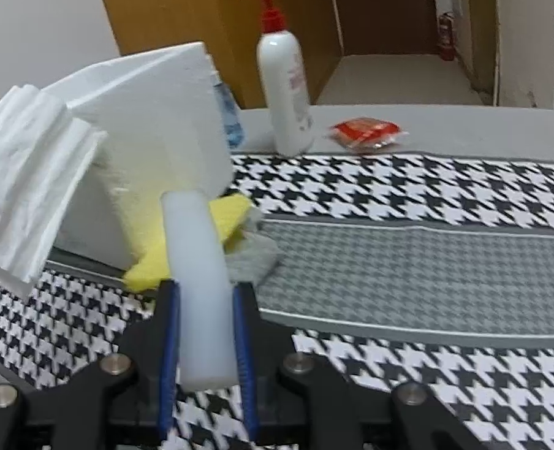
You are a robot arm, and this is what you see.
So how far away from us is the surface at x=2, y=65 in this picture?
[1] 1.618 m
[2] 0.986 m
2

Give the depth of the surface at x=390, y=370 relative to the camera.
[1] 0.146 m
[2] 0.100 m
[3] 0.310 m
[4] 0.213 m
4

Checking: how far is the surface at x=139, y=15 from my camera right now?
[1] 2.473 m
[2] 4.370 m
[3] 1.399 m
3

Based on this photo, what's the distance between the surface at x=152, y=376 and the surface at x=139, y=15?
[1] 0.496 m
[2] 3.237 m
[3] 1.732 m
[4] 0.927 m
3

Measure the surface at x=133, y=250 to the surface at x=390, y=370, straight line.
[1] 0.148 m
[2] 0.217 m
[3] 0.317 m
2

